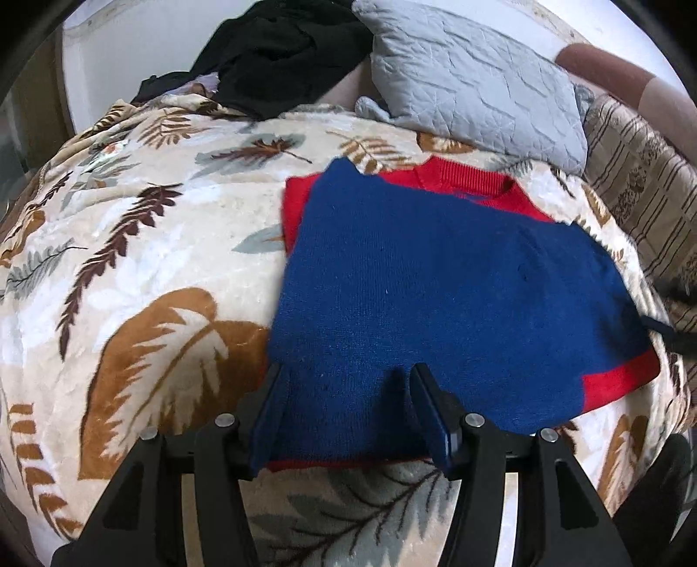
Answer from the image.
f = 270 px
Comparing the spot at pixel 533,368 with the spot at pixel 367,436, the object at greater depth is the spot at pixel 533,368.
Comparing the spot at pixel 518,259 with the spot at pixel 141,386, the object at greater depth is the spot at pixel 518,259.
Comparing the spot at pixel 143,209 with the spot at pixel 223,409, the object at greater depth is the spot at pixel 143,209.
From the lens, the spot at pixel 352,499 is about 4.1 inches away.
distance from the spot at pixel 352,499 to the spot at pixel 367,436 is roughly 1.4 inches
